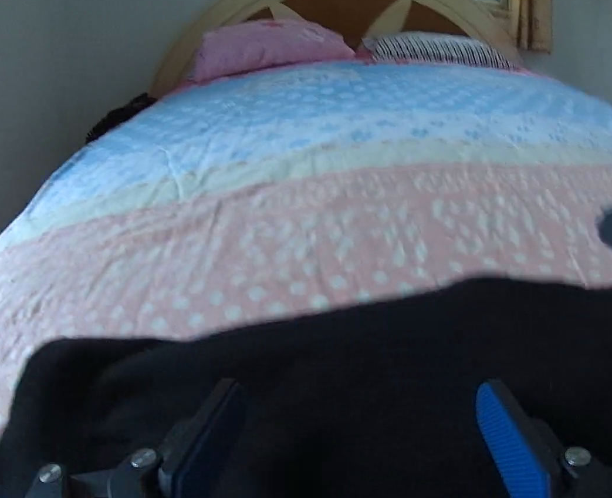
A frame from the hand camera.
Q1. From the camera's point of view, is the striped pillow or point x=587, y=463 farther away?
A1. striped pillow

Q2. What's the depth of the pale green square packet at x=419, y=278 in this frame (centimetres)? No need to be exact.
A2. Not in the image.

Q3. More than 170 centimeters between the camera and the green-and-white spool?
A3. Not in this picture.

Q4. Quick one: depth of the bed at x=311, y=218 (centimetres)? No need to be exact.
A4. 28

